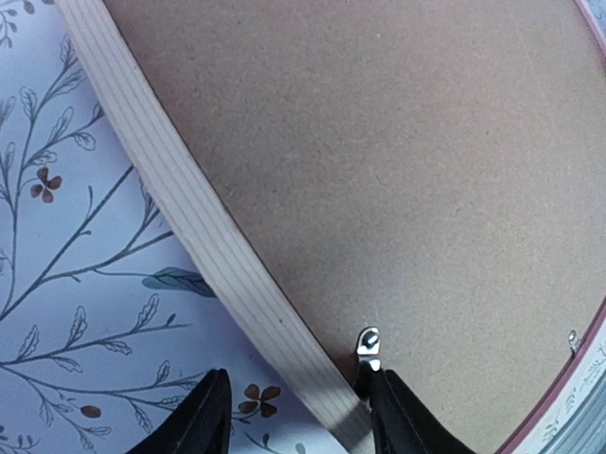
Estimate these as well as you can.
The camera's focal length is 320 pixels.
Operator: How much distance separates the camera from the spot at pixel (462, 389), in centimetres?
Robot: It's roughly 11.3 centimetres from the lens.
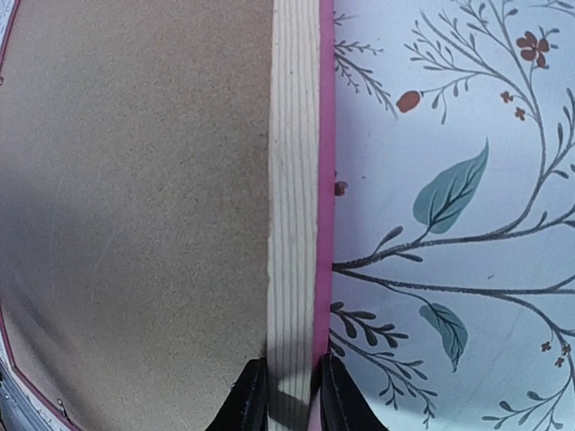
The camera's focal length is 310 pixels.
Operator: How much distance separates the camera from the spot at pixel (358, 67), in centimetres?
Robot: It's roughly 9.1 centimetres from the lens.
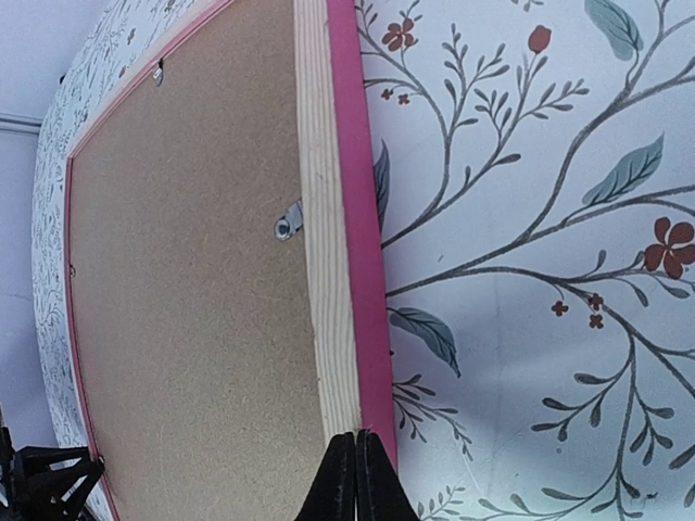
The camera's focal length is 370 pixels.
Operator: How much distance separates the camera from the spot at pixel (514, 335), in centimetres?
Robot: It's roughly 9.3 centimetres from the lens.
